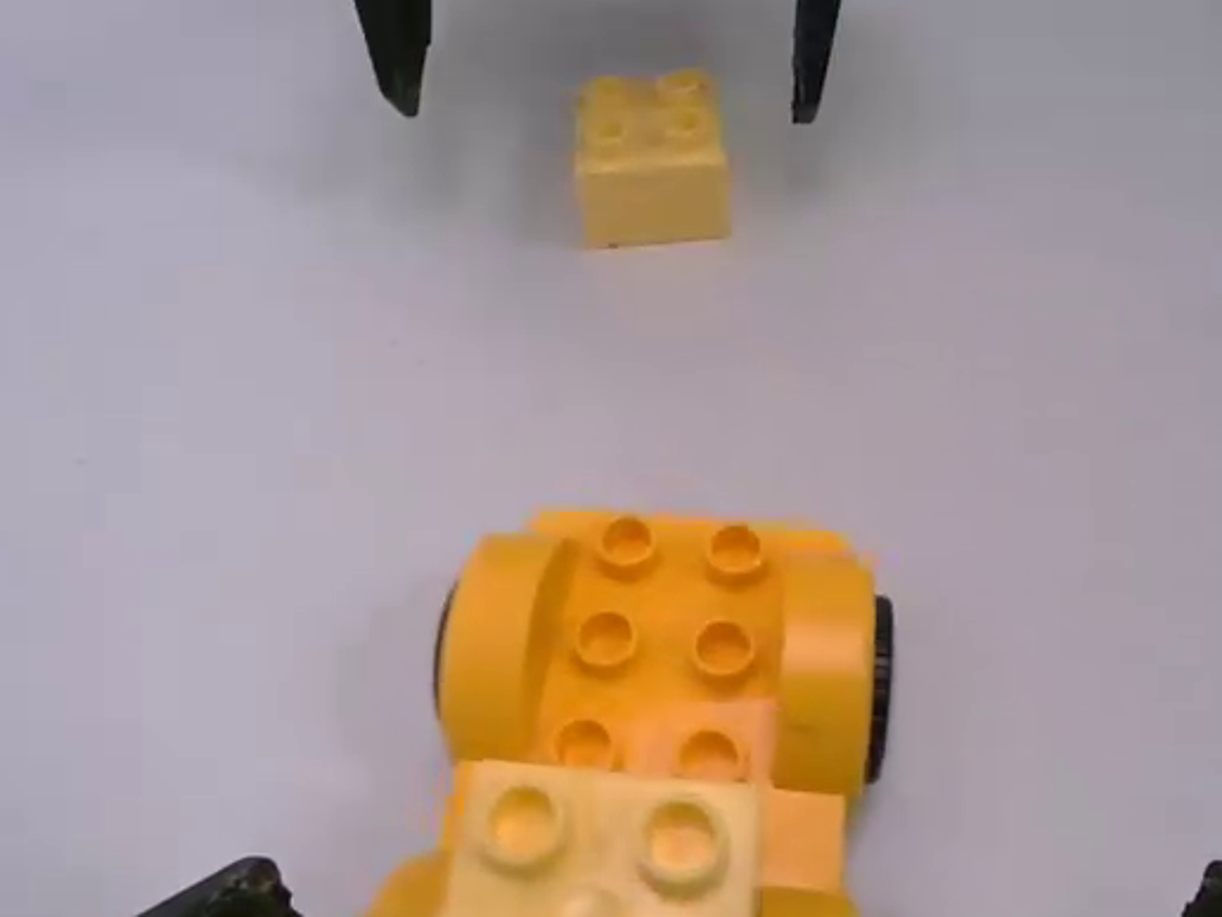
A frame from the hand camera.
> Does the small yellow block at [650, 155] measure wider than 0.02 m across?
yes
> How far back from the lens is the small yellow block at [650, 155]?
19.0 cm
